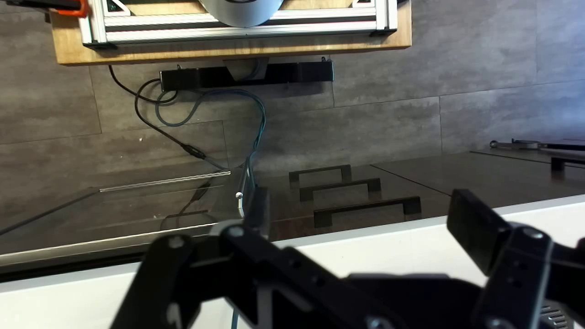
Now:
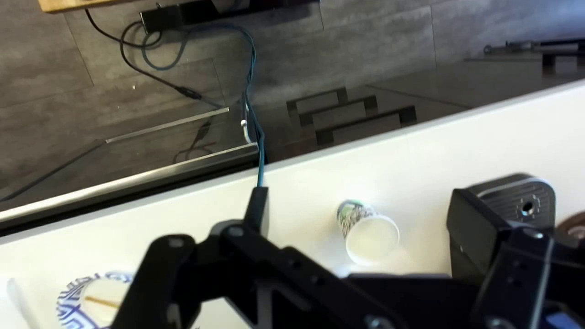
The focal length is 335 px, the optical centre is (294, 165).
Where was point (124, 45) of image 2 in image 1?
[139, 99]
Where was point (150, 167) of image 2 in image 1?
[136, 229]
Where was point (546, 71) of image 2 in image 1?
[555, 176]
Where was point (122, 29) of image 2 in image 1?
[140, 84]
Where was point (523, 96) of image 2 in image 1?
[535, 202]
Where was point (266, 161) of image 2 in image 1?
hidden
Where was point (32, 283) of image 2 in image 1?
out of view
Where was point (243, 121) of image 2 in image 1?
[238, 193]
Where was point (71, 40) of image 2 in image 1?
[89, 89]
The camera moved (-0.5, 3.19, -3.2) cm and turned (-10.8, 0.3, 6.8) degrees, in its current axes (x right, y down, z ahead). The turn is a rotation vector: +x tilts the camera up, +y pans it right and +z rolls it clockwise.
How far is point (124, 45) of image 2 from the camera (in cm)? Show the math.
In image 1: (139, 99)
Lens distortion: small
Without the rotation = (139, 99) rotated by (10.8, -0.3, -6.8) degrees = (118, 50)
Parallax in x = 118 - 124 = -6 px, too small to triangulate
Depth: about 123.6 cm
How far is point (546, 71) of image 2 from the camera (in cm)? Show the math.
In image 1: (555, 176)
Lens distortion: small
Without the rotation = (555, 176) rotated by (10.8, -0.3, -6.8) degrees = (553, 81)
Parallax in y = 81 - 71 = 10 px
Pixels from centre = 81 - 165 = -84 px
Depth = (focal length * move down - pixels from centre * move ahead) / parallax = (335 * 3.19 - (-84) * (-3.2)) / 10 = (1068.65 - 268.8) / 10 = 799.85 / 10 = 80.0 cm
